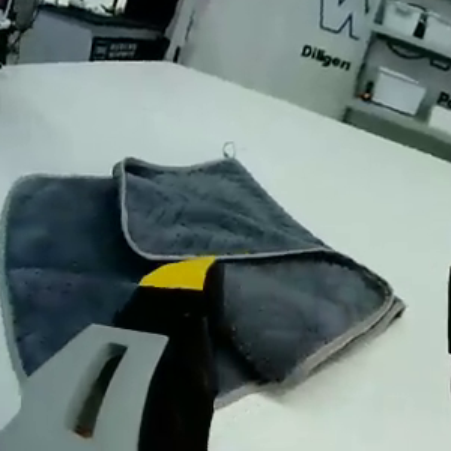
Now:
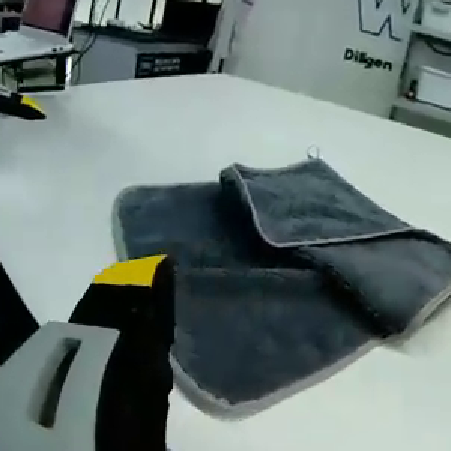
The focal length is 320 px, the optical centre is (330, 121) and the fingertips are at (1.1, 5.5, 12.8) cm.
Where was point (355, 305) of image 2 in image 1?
[227, 342]
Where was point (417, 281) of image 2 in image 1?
[310, 319]
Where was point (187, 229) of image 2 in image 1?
[71, 226]
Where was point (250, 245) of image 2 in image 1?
[128, 253]
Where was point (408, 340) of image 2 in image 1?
[292, 389]
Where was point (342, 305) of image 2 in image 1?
[215, 339]
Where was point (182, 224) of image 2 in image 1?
[68, 221]
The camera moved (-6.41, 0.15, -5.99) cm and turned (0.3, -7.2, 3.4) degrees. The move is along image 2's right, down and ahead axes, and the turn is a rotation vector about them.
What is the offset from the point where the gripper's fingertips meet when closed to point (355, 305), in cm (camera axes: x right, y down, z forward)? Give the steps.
Same point in image 1: (227, 342)
Lens distortion: too large to triangulate
Estimated depth ≈ 26.1 cm
Right of the camera ≈ 2.3 cm
Down from the camera ≈ 17.2 cm
Offset = (right, down, depth) - fingertips = (2.3, 17.2, 26.1) - (1.1, 5.5, 12.8) = (1.2, 11.7, 13.3) cm
Between the fingers? no
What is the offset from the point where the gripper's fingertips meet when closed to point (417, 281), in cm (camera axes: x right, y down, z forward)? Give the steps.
Same point in image 1: (310, 319)
Lens distortion: too large to triangulate
Estimated depth ≈ 28.3 cm
Right of the camera ≈ 8.7 cm
Down from the camera ≈ 16.1 cm
Offset = (right, down, depth) - fingertips = (8.7, 16.1, 28.3) - (1.1, 5.5, 12.8) = (7.6, 10.6, 15.5) cm
Between the fingers? no
